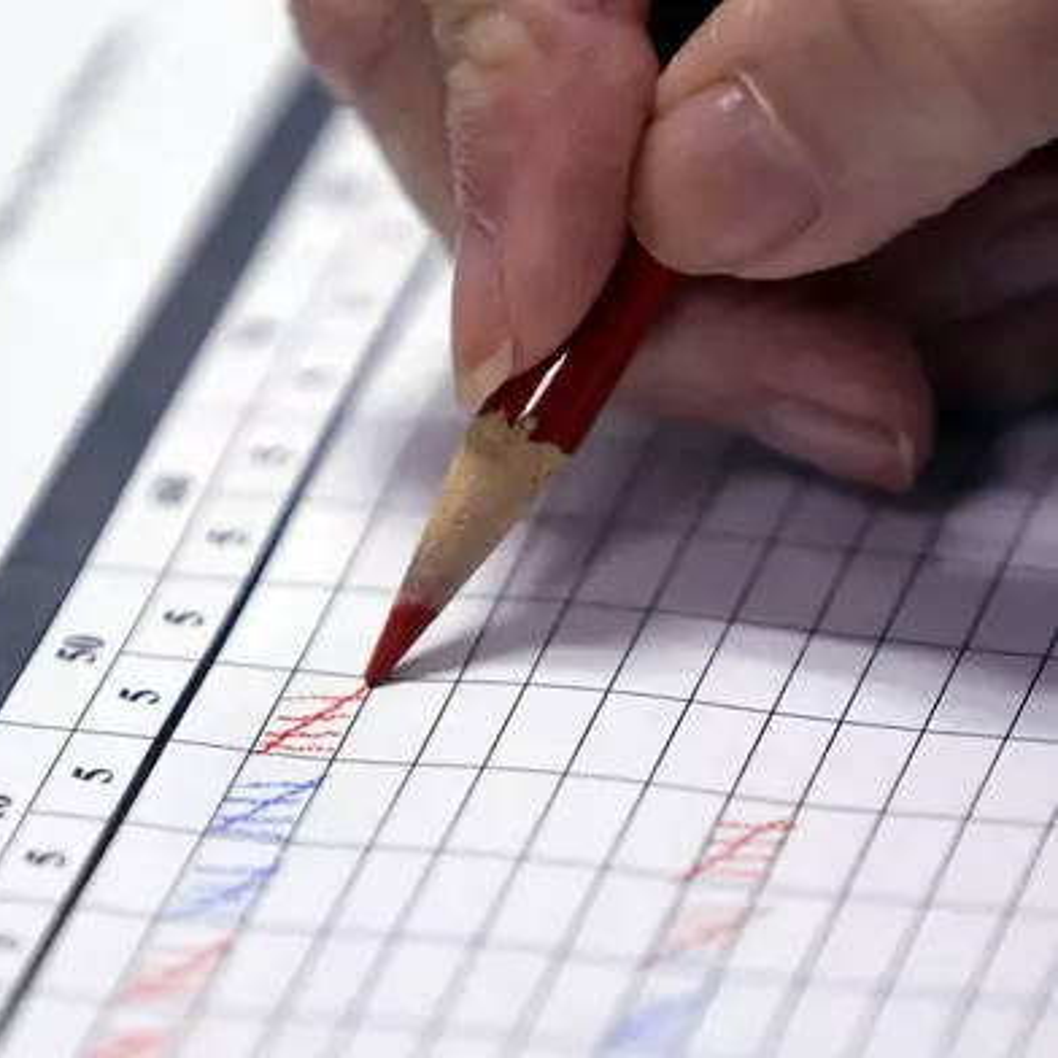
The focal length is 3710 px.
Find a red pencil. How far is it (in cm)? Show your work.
Position in the image: (522, 446)
Endpoints: (365, 678), (657, 263)
Span in the image = sqrt((657 - 365)**2 + (678 - 263)**2) = 507 px
Actual span ~ 4.0 cm
Depth = focal length * actual span / span in the image = 3710 * 4.0 / 507 = 29.3 cm
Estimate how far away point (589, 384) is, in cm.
29.4
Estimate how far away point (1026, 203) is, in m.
0.312
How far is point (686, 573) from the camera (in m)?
0.298
